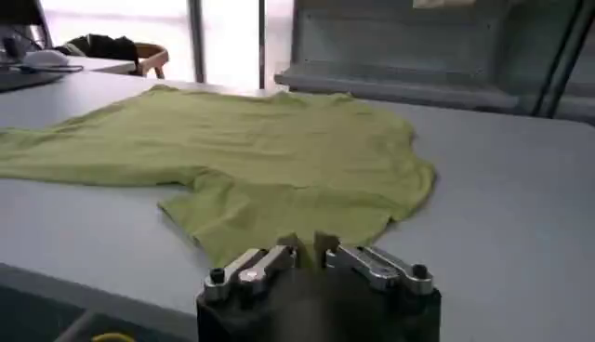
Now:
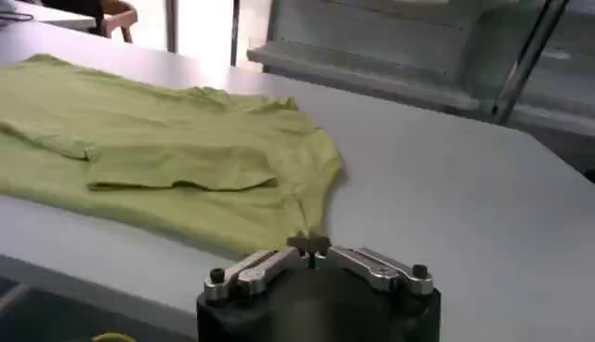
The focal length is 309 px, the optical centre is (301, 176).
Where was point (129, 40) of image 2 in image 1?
[162, 77]
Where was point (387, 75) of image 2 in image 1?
[416, 82]
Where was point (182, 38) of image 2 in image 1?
[210, 70]
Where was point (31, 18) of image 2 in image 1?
[81, 68]
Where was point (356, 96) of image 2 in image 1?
[391, 104]
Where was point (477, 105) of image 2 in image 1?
[517, 102]
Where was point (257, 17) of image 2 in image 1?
[279, 43]
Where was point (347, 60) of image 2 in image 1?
[372, 73]
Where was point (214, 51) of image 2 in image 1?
[241, 79]
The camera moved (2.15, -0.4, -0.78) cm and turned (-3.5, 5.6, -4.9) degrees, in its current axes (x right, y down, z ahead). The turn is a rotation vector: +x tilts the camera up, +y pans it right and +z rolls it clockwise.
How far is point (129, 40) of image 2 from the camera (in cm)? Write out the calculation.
Match in image 1: (162, 77)
Lens distortion: small
Corrected for the turn = (162, 77) rotated by (3.5, -5.6, 4.9) degrees = (131, 36)
Shift in y = 36 - 40 = -4 px, too small to triangulate
Depth ≈ 159.6 cm
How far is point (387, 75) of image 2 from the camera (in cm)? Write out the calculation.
Match in image 1: (416, 82)
Lens distortion: small
Corrected for the turn = (416, 82) rotated by (3.5, -5.6, 4.9) degrees = (393, 73)
Shift in x = 393 - 387 = 6 px, too small to triangulate
Depth ≈ 123.3 cm
